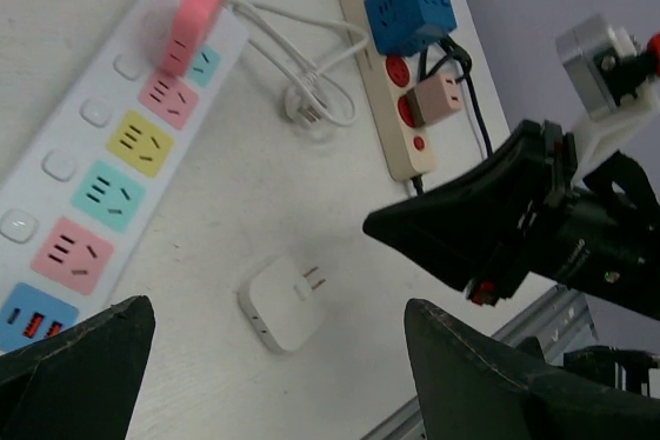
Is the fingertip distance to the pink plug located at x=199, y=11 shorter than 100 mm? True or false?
false

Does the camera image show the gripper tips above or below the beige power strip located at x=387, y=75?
below

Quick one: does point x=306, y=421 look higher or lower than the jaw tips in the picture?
lower

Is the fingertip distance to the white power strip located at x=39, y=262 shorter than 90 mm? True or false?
false

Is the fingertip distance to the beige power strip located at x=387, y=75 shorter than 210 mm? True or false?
false

